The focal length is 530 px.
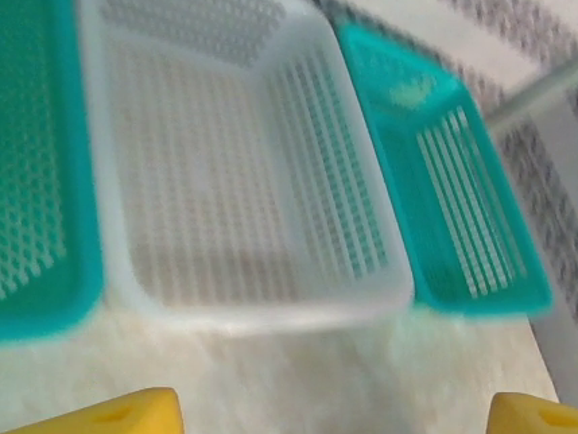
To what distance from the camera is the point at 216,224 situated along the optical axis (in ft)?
1.580

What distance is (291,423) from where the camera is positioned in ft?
1.451

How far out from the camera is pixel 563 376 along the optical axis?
2.566ft

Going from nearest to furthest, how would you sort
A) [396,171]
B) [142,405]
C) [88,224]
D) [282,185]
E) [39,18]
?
[142,405] < [88,224] < [39,18] < [282,185] < [396,171]

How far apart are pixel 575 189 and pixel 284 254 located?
0.540 m

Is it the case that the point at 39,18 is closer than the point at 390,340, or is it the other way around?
the point at 39,18

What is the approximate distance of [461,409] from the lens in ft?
1.910

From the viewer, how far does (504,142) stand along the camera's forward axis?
0.904 metres

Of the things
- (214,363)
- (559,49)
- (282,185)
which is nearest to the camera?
(214,363)

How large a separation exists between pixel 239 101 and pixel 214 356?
0.277 m

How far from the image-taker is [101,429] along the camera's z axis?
0.252 feet

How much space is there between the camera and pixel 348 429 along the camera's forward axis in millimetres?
475

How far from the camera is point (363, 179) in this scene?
498 mm

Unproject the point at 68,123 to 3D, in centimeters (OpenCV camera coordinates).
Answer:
(-12.9, -5.5, 32.1)

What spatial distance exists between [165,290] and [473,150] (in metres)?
0.475

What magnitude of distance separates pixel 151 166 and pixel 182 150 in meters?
0.040

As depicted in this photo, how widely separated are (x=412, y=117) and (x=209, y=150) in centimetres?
36.4

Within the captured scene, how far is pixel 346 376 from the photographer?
1.648ft

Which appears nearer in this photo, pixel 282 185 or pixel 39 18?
pixel 39 18

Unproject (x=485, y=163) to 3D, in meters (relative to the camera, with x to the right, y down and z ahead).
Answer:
(0.264, -0.072, 0.695)

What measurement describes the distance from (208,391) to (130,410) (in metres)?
0.346

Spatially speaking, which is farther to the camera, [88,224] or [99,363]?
[99,363]

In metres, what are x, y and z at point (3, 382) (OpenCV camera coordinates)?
(-0.174, 0.101, 0.335)
